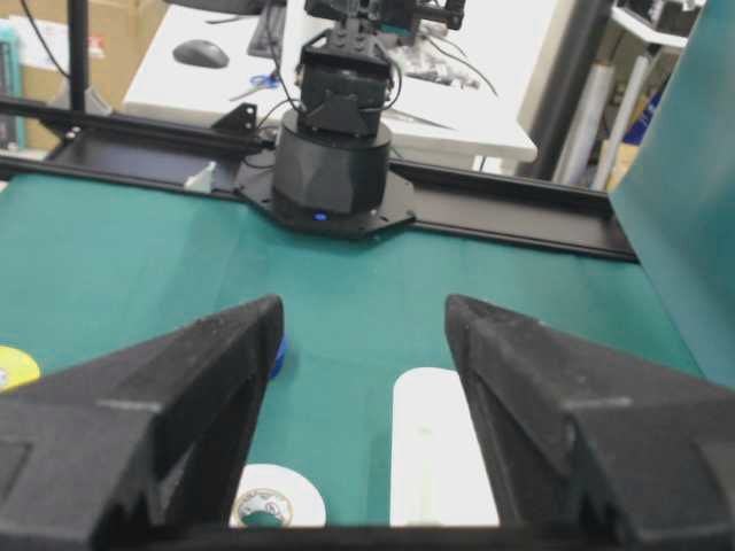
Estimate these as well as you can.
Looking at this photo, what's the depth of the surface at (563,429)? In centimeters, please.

approximately 8.7 cm

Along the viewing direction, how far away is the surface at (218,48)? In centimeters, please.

approximately 124.8 cm

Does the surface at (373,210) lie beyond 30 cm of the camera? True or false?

true

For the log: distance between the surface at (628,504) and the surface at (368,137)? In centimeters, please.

approximately 72.5 cm

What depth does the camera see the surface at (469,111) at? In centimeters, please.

approximately 125.1 cm

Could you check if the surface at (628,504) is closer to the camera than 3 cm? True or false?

false

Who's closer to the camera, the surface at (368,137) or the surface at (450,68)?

the surface at (368,137)

